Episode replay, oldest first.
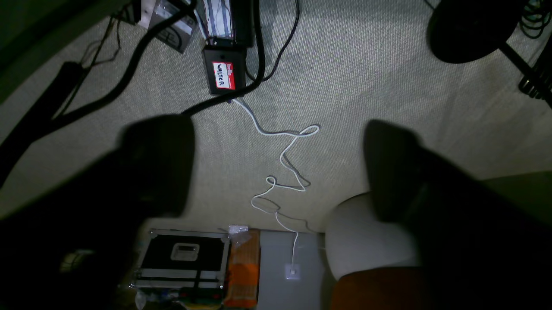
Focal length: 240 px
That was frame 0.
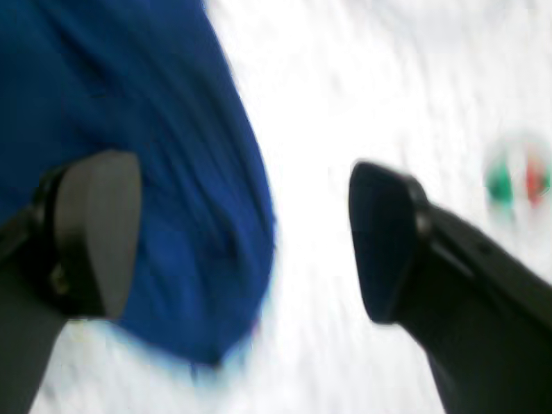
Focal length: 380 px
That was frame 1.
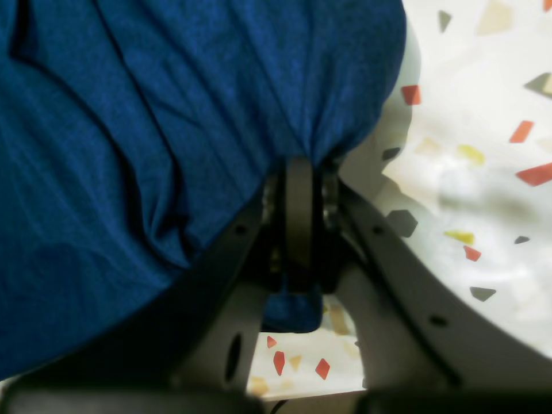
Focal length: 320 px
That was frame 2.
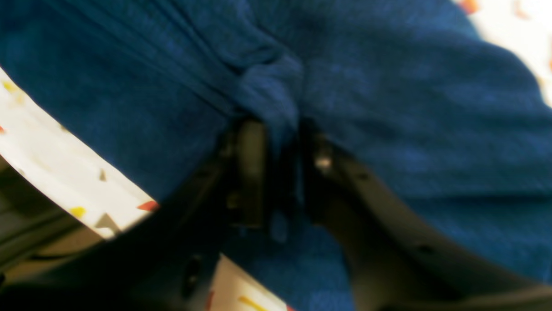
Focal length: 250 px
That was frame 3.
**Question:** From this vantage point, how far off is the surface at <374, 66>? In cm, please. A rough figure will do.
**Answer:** 11 cm

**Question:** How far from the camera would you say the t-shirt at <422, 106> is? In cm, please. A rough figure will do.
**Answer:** 11 cm

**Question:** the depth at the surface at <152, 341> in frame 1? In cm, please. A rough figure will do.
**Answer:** 25 cm

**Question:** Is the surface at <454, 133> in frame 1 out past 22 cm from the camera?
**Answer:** Yes

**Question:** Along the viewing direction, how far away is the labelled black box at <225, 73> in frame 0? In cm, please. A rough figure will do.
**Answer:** 63 cm

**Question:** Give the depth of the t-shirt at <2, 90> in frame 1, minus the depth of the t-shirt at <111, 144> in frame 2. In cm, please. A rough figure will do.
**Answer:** 4 cm

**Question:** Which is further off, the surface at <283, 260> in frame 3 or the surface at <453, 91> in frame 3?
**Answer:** The surface at <283, 260> in frame 3

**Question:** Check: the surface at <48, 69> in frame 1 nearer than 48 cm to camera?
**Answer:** Yes

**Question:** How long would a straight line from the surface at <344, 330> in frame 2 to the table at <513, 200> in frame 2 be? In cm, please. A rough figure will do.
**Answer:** 10 cm

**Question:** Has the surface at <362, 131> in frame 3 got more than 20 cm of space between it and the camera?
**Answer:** No

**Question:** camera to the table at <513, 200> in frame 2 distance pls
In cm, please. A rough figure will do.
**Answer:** 12 cm

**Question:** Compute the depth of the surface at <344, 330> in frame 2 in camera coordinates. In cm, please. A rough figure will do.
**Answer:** 16 cm

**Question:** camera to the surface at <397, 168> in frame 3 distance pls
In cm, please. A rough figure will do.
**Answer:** 12 cm

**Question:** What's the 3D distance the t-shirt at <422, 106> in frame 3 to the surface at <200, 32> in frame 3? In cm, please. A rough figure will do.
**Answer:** 11 cm

